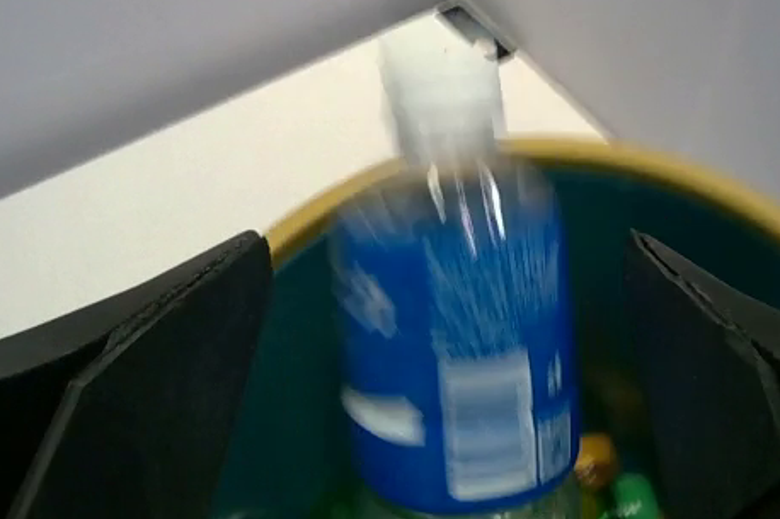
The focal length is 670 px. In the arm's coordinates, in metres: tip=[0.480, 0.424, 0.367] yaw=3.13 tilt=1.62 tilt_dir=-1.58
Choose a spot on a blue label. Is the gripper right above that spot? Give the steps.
Blue label: at (457, 310)
Where the gripper would land: (451, 302)
Gap right in the image ≈ 0.001 m
Gap up in the image ≈ -0.001 m
Image right, in the arm's axes = (cos(yaw), sin(yaw)) = (cos(3.13), sin(3.13)) = (-1.000, 0.012)
Image up, in the arm's axes = (-sin(yaw), cos(yaw)) = (-0.012, -1.000)
Move = gap right × image right + gap up × image up = 0.001 × (-1.000, 0.012) + (-0.001) × (-0.012, -1.000) = (-0.001, 0.001) m
New position = tip + move = (0.480, 0.424) + (-0.001, 0.001) = (0.479, 0.425) m
Distance to move = √((-0.001)² + 0.001²) = 0.001 m
Lined up (within 0.02 m)? 0.001 < 0.02, so yes
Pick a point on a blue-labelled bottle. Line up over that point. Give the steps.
Blue-labelled bottle: at (470, 497)
Where the gripper would land: (451, 302)
Gap right in the image ≈ 0.003 m
Gap up in the image ≈ -0.034 m
Image right, in the arm's axes = (cos(yaw), sin(yaw)) = (cos(3.13), sin(3.13)) = (-1.000, 0.012)
Image up, in the arm's axes = (-sin(yaw), cos(yaw)) = (-0.012, -1.000)
Move = gap right × image right + gap up × image up = 0.003 × (-1.000, 0.012) + (-0.034) × (-0.012, -1.000) = (-0.003, 0.034) m
New position = tip + move = (0.480, 0.424) + (-0.003, 0.034) = (0.477, 0.458) m
Distance to move = √((-0.003)² + 0.034²) = 0.034 m
Lined up already (within 0.02 m)? 0.034 ≥ 0.02, so no
